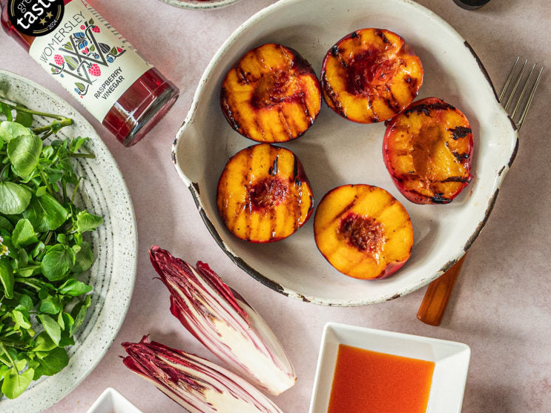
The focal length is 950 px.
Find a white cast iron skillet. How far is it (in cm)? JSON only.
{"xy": [336, 135], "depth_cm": 66.9}
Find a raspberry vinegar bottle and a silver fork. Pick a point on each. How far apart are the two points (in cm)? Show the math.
Raspberry vinegar bottle: pixel (57, 26), depth ~ 63.6 cm
Silver fork: pixel (517, 113), depth ~ 66.9 cm
Difference in the image plane ~ 32.4 cm
Depth difference = 66.9 - 63.6 = 3.3 cm
Distance = sqrt(difference in the image plane**2 + depth difference**2) = sqrt(32.4**2 + 3.3**2) = 32.6 cm
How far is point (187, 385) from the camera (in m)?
0.679
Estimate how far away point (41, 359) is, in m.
0.647
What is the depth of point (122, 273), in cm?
67.1
